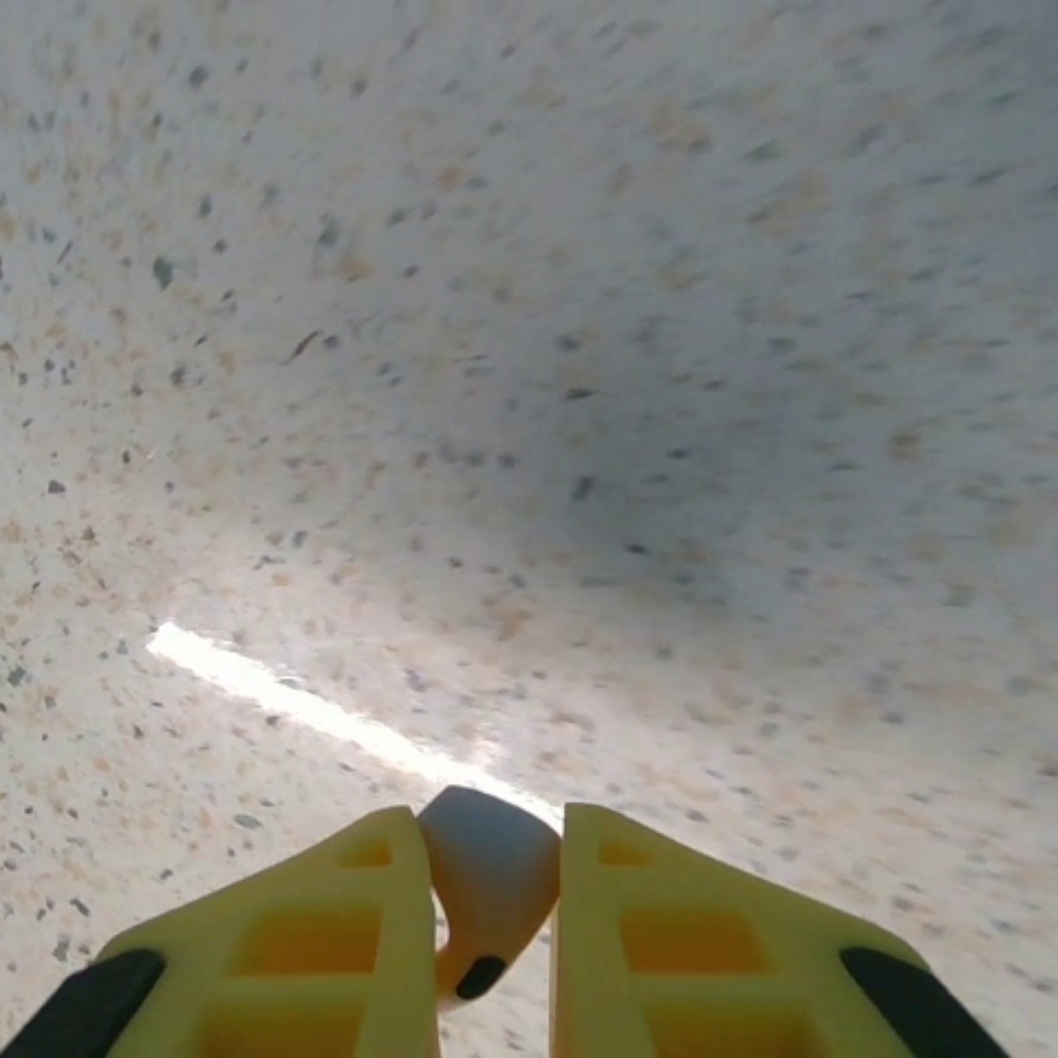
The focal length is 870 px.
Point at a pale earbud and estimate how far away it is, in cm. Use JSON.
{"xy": [481, 843], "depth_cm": 8.6}
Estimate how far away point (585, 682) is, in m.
0.138
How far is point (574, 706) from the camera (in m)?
0.139
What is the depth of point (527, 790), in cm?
14.3
